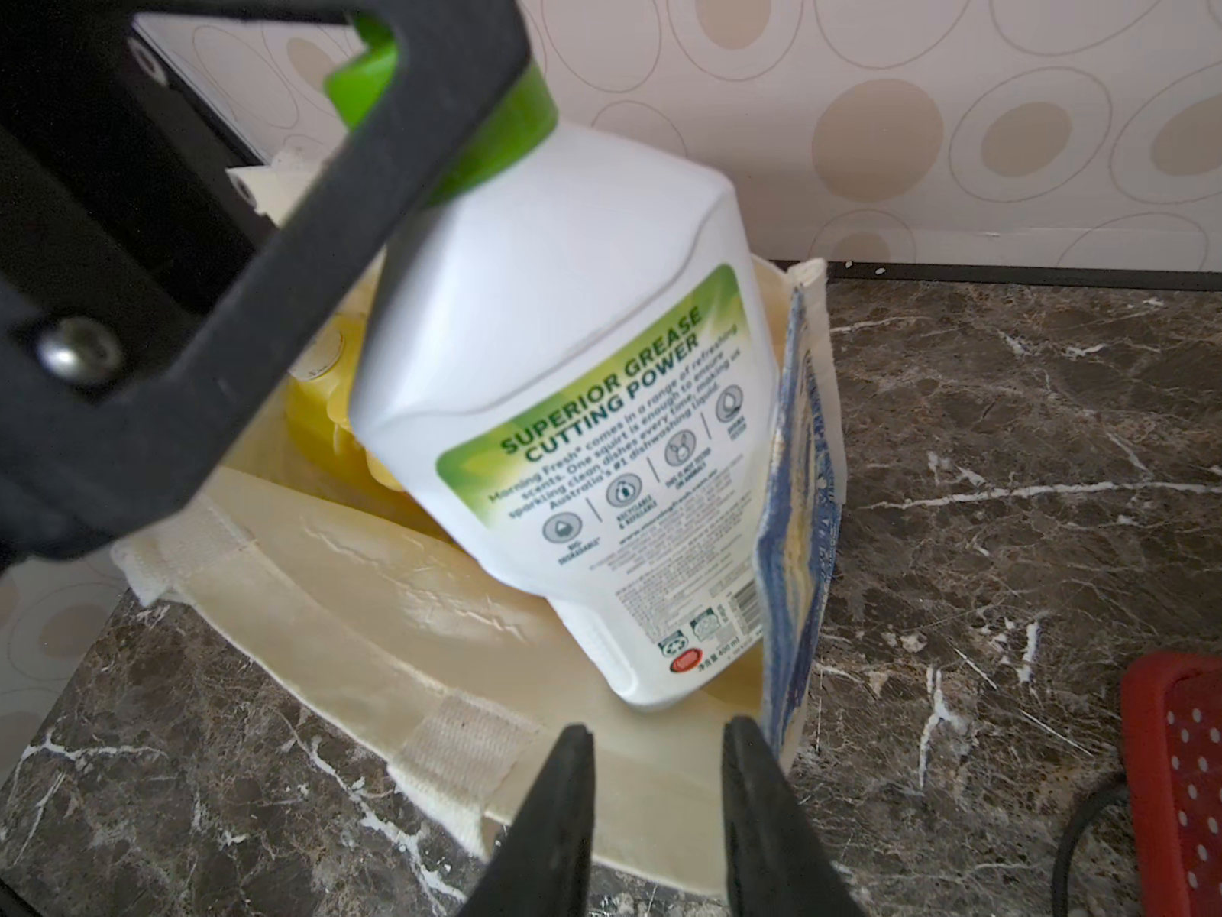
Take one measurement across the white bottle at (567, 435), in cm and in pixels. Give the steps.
Physical size ≈ 7.2 cm
Edge pixels: (463, 546), (747, 245)
Size in pixels = √((747 - 463)² + (546 - 245)²) = 414 px
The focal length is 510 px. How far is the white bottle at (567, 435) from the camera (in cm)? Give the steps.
Distance from the camera = focal length × physical size / size in pixels = 510 × 7.2 / 414 = 8.9 cm
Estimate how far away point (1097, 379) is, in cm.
40.6
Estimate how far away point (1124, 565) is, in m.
0.350
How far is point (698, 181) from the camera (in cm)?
8.4
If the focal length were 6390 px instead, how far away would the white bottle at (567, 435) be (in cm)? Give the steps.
Distance from the camera = focal length × physical size / size in pixels = 6390 × 7.2 / 414 = 111.1 cm
